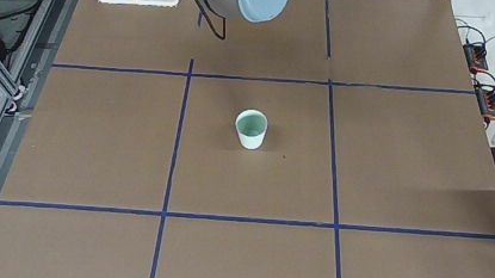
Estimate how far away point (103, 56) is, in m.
1.296
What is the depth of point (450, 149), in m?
1.118
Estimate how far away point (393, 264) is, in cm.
95.9
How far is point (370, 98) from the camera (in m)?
1.212
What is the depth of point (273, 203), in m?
1.036
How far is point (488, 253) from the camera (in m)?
0.971
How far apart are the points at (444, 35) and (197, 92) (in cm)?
77.0
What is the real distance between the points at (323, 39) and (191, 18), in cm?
41.6
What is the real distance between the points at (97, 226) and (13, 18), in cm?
177.4
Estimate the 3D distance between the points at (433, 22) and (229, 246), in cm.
92.7
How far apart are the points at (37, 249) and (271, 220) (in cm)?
52.5
